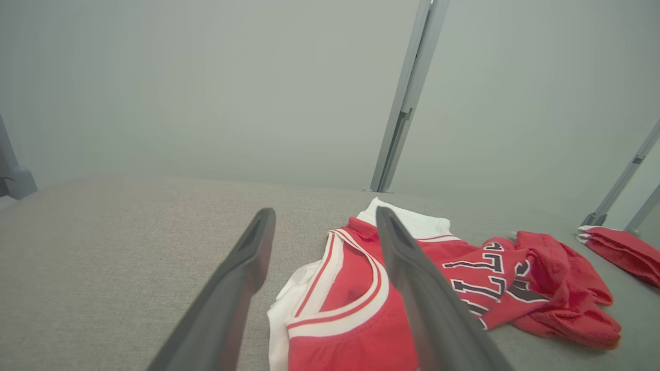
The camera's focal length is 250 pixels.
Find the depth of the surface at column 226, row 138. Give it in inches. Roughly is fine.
26 in.
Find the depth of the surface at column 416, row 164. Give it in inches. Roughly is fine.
32 in.
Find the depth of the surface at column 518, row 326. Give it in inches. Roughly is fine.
10 in.
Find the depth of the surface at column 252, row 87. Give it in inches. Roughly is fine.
24 in.
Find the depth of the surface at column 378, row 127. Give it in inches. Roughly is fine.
28 in.
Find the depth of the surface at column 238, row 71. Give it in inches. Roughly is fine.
23 in.
